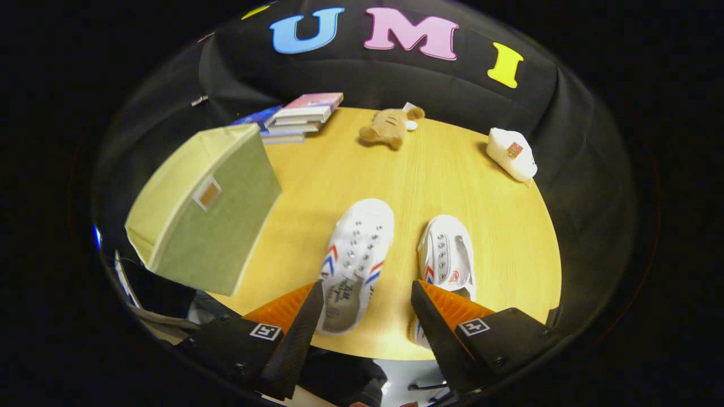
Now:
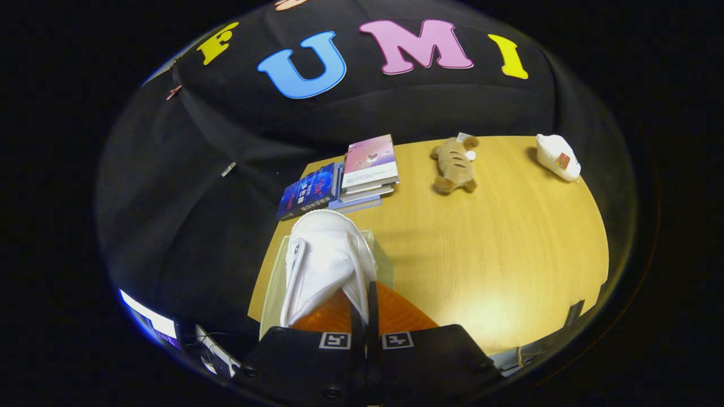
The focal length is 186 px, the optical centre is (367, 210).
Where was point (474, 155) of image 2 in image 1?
[415, 126]
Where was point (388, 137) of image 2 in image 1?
[339, 94]
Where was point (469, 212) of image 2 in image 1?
[383, 165]
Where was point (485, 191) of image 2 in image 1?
[410, 155]
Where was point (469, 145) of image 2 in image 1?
[412, 115]
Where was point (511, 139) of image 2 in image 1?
[466, 132]
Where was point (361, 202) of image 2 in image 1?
[284, 134]
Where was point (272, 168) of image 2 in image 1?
[235, 111]
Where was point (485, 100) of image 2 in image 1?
[454, 89]
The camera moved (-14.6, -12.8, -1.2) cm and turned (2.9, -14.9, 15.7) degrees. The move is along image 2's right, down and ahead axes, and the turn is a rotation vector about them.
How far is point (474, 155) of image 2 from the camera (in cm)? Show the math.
Same point in image 1: (415, 126)
Lens distortion: too large to triangulate
Depth ≈ 49.5 cm
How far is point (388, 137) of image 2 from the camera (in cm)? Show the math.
Same point in image 1: (339, 94)
Lens distortion: too large to triangulate
Depth ≈ 59.4 cm
